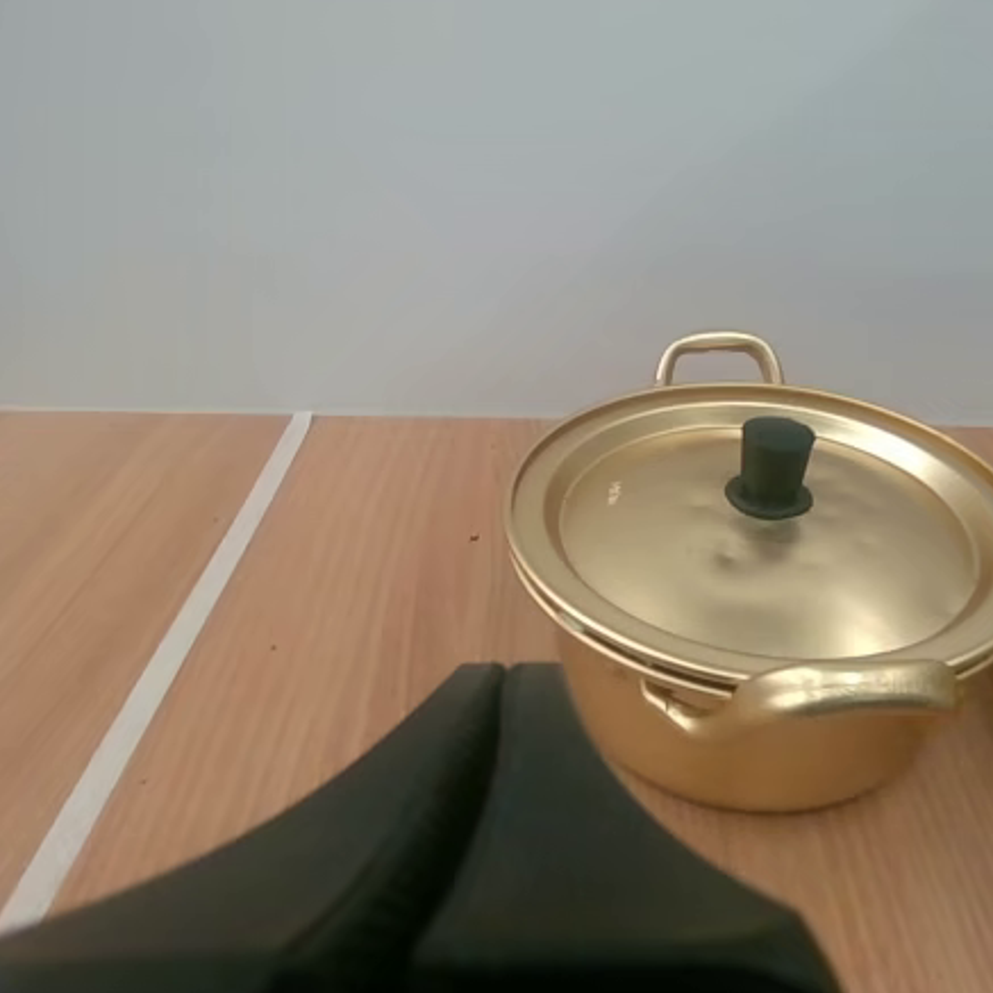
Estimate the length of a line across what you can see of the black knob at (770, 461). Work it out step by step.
Actual size ≈ 3.2 cm
Opposite edges: (768, 519), (772, 417)
Size in pixels = √((772 - 768)² + (519 - 417)²) = 102 px
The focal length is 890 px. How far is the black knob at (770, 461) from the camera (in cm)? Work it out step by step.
Depth = focal length · actual size / size in pixels = 890 · 3.2 / 102 = 27.9 cm
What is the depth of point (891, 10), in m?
0.39
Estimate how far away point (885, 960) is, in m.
0.24
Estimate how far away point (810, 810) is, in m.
0.28
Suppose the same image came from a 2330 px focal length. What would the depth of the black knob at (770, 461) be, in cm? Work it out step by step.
Depth = focal length · actual size / size in pixels = 2330 · 3.2 / 102 = 73.1 cm
